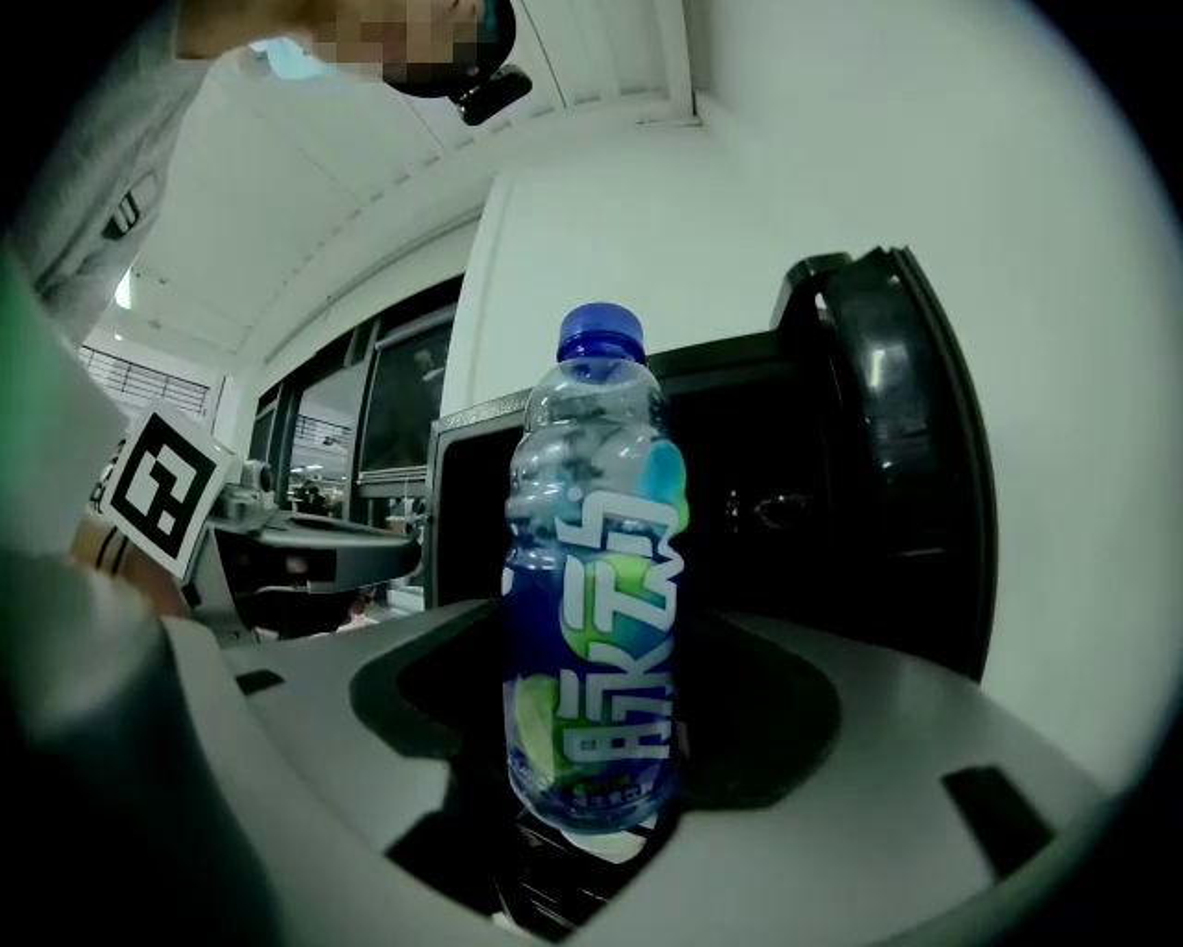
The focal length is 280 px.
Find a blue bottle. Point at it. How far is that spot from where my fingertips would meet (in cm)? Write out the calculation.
Where the fingertips would meet: pixel (573, 596), depth ~ 10.7 cm
Blue bottle: pixel (597, 507), depth ~ 7.6 cm
Forward = object depth - fingertip depth = 7.6 - 10.7 = -3.1 cm
Right of the fingertips ~ 0.9 cm
Down from the fingertips ~ -4.1 cm
Total distance = sqrt(forward**2 + right**2 + down**2) = sqrt((-3.1)**2 + 0.9**2 + (-4.1)**2) = 5.2 cm
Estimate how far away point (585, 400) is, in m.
0.090
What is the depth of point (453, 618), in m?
0.069
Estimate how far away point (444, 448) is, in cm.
27.2
